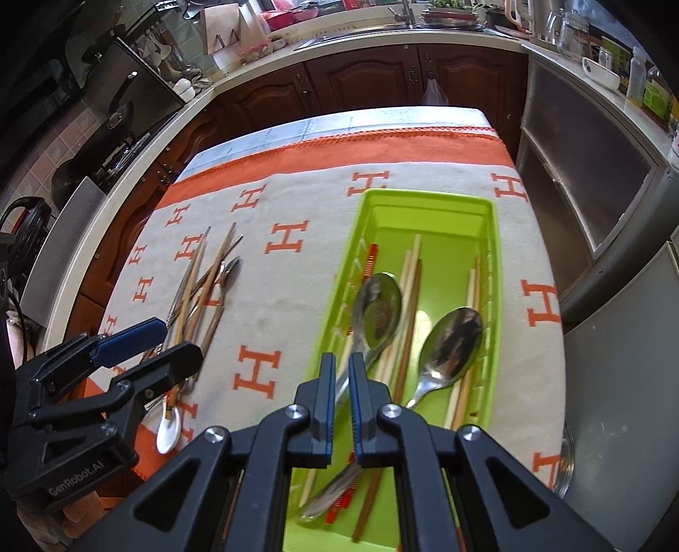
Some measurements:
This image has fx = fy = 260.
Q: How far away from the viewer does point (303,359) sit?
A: 21.5 cm
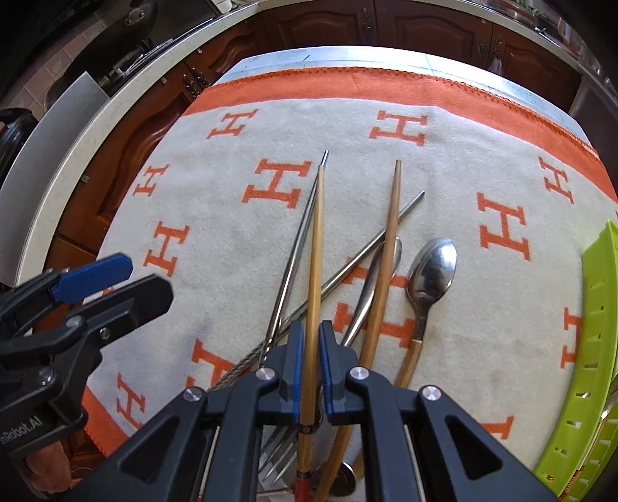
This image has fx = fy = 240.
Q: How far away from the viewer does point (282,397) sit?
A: 7.0 cm
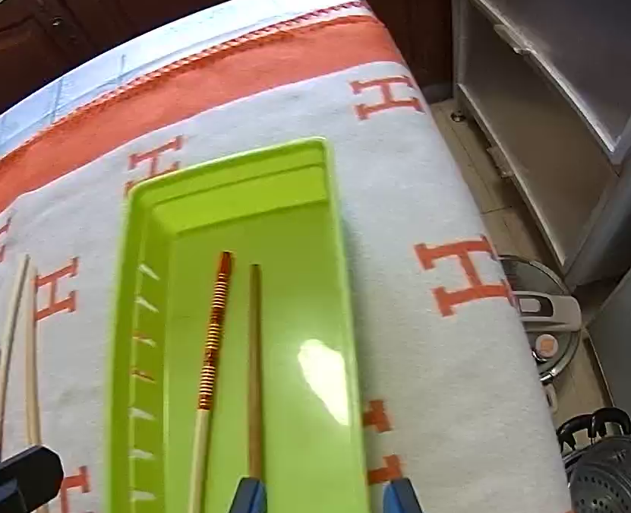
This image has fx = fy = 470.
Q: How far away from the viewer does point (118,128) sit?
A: 37.0 cm
